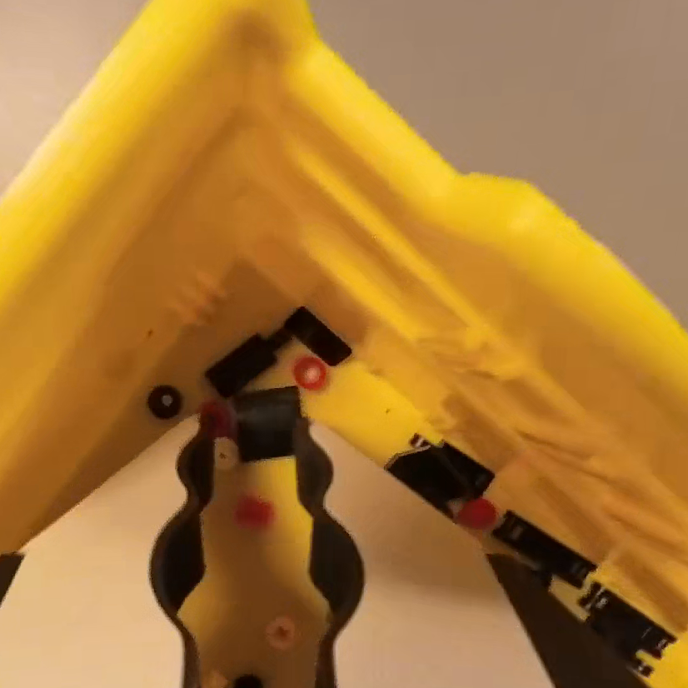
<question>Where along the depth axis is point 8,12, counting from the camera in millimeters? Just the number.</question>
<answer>156</answer>
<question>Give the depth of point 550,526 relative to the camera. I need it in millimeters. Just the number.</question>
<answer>175</answer>
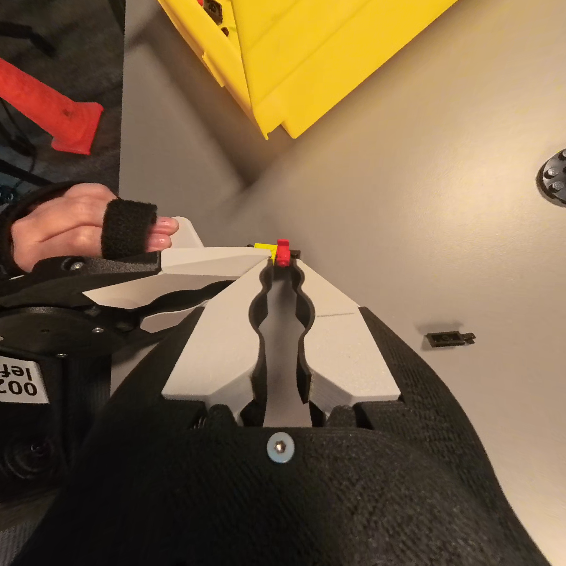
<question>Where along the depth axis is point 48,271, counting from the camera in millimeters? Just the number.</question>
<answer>110</answer>
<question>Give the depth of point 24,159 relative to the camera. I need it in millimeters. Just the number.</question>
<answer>1465</answer>
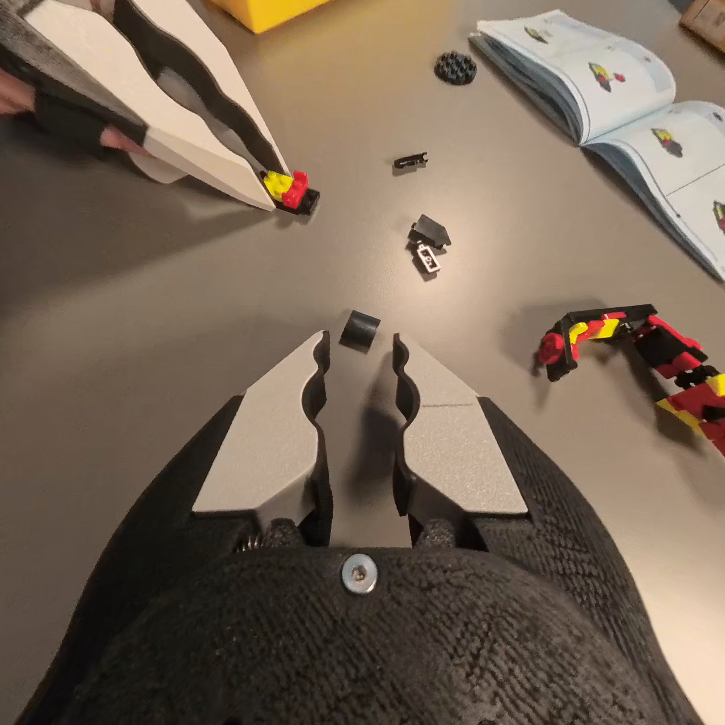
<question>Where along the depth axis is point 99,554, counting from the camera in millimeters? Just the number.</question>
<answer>123</answer>
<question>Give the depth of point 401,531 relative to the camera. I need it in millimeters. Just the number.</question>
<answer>134</answer>
